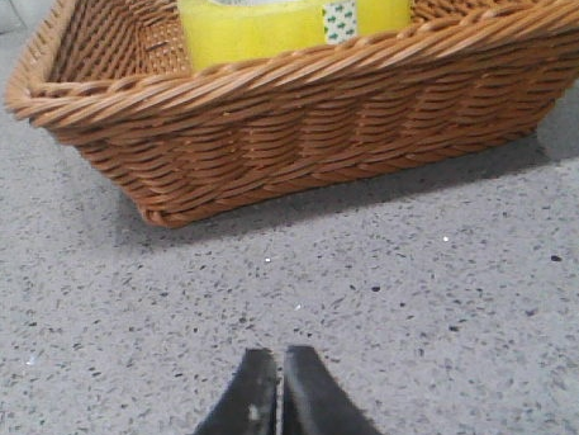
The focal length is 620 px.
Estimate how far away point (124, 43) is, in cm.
38.1
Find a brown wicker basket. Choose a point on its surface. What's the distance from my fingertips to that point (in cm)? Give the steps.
Where the fingertips would meet: at (272, 422), depth ≈ 11.6 cm
Brown wicker basket: at (224, 137), depth ≈ 21.8 cm
Ahead = object depth − fingertip depth = 21.8 − 11.6 = 10.2 cm
Right of the fingertips ≈ -1.7 cm
Down from the fingertips ≈ -7.0 cm
Distance = √(ahead² + right² + down²) = √(10.2² + (-1.7)² + (-7.0)²) = 12.5 cm
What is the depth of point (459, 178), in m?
0.257
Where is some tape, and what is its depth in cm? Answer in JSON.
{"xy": [255, 13], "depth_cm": 26.1}
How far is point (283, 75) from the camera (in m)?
0.199
